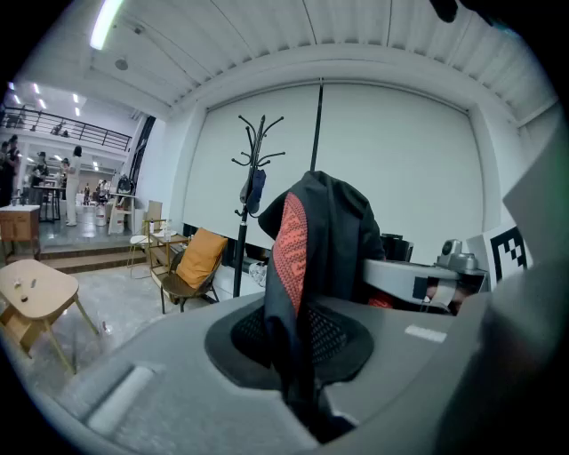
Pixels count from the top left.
Prompt: How far off is pixel (288, 184) from whoever took this picture, in centimeters?
Response: 114.1 cm

Prompt: Say the depth of pixel (164, 203). (Unit: centimeters)
Response: 157.0 cm

Prompt: distance camera pixel (181, 168)
(Unit: centimeters)
Response: 155.1 cm

Prompt: What distance separates pixel (218, 107) from the camera, in centimeters?
Response: 150.6 cm

Prompt: How distant is pixel (237, 270) from pixel (292, 183), in centimeters?
Response: 82.1 cm

Prompt: What is the distance between the camera and pixel (237, 270), in centimeters?
Response: 85.5 cm

Prompt: Distance between pixel (308, 149) and pixel (181, 168) please
(Unit: centimeters)
Response: 173.8 cm

